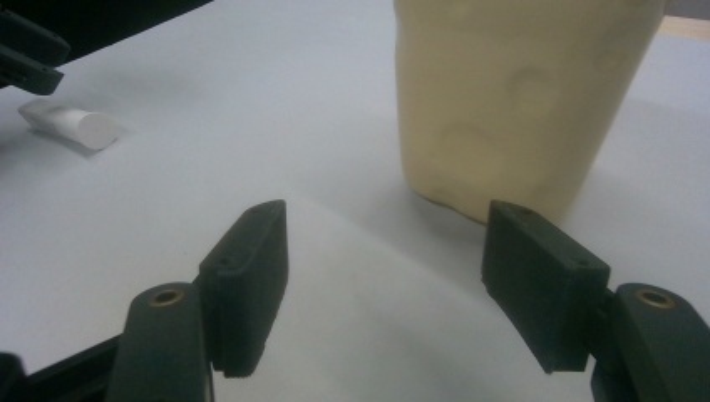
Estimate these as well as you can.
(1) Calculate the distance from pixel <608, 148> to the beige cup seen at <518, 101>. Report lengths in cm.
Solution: They're about 12.7 cm apart.
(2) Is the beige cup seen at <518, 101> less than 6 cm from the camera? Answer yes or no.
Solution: No.
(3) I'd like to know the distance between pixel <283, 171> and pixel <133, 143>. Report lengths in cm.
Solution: Around 13.0 cm, point to point.
